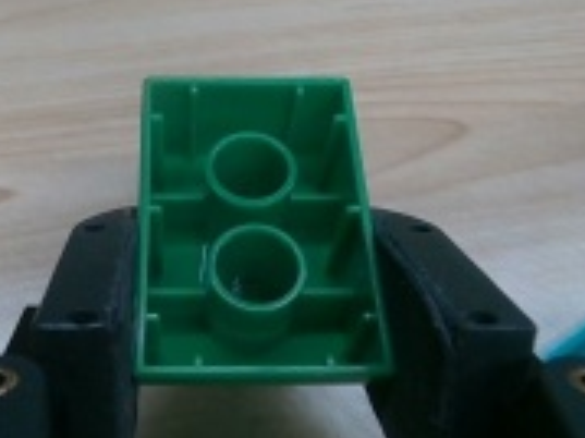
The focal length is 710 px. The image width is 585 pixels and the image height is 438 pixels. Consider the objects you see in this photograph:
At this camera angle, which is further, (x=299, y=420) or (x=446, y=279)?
(x=299, y=420)

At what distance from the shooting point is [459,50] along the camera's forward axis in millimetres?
177

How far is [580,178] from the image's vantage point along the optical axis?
161 millimetres

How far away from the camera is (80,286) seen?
77 mm

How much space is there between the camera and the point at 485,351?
2.91 inches

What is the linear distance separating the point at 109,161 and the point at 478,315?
89 millimetres

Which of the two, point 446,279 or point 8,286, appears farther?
point 8,286

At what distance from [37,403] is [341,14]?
0.450ft

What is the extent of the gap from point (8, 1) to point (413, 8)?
9.9cm

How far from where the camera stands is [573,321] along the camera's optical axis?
5.53 inches

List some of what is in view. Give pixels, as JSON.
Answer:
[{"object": "green plastic building brick", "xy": [256, 230]}]

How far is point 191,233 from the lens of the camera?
0.311 feet

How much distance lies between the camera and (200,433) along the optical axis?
4.56 inches

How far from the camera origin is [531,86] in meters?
0.17

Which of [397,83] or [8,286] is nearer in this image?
[8,286]

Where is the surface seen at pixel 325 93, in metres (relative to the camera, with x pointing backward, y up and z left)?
(-0.096, 0.017, -0.004)

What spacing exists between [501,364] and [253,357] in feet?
0.09

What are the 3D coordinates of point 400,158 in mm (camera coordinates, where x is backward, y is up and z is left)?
(-155, 13, -22)
